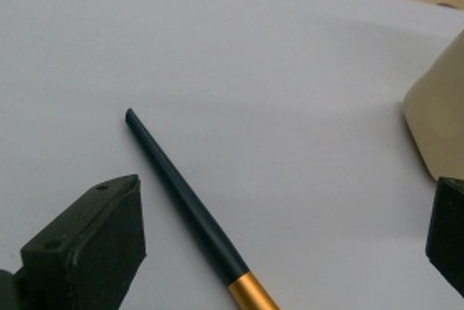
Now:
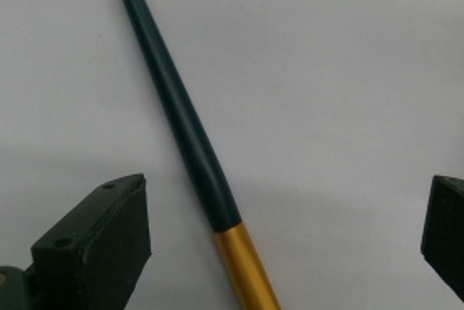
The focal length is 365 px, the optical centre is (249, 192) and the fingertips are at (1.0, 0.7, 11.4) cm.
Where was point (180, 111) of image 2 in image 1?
[178, 189]
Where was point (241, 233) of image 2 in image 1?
[253, 279]
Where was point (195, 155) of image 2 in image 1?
[195, 219]
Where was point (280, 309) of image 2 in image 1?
out of view
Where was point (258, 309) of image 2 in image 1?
out of view
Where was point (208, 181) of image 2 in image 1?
[211, 241]
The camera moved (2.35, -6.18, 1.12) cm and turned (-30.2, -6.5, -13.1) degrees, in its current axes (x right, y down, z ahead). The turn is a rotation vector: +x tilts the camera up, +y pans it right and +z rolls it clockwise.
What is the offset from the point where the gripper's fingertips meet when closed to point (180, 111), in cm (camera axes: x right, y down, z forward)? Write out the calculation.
In image 1: (178, 189)
Lens distortion: small
With the camera's turn undone = (178, 189) rotated by (30.2, 6.5, 13.1) degrees = (240, -36)
Shift in y = -36 − 111 = -147 px
Pixels from centre = -36 − 192 = -228 px
Depth = (focal length × move down − pixels from centre × move ahead) / shift = (365 × (-6.18) − (-228) × 1.12) / (-147) = (-2255.7 − (-255.36)) / (-147) = -2000.34 / (-147) = 13.6 cm
Right of the camera = (x − centre x) × depth / focal length = (180 − 249) × 13.6 / 365 = -2.6 cm
Down from the camera = (y − centre y) × depth / focal length = (111 − 192) × 13.6 / 365 = -3.0 cm
From the fingertips = (right, down, depth) − fingertips = (-2.6, -3.0, 13.6) − (1.0, 0.7, 11.4) = (-3.6, -3.7, 2.2) cm
Between the fingers? no
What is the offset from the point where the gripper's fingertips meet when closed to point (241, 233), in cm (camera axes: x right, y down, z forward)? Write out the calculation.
In image 1: (253, 279)
Lens distortion: small
With the camera's turn undone = (253, 279) rotated by (30.2, 6.5, 13.1) degrees = (298, 87)
Shift in y = 87 − 233 = -146 px
Pixels from centre = 87 − 192 = -105 px
Depth = (focal length × move down − pixels from centre × move ahead) / shift = (365 × (-6.18) − (-105) × 1.12) / (-146) = (-2255.7 − (-117.6)) / (-146) = -2138.1 / (-146) = 14.6 cm
Right of the camera = (x − centre x) × depth / focal length = (241 − 249) × 14.6 / 365 = -0.3 cm
Down from the camera = (y − centre y) × depth / focal length = (233 − 192) × 14.6 / 365 = 1.6 cm
From the fingertips = (right, down, depth) − fingertips = (-0.3, 1.6, 14.6) − (1.0, 0.7, 11.4) = (-1.3, 0.9, 3.2) cm
Between the fingers? no
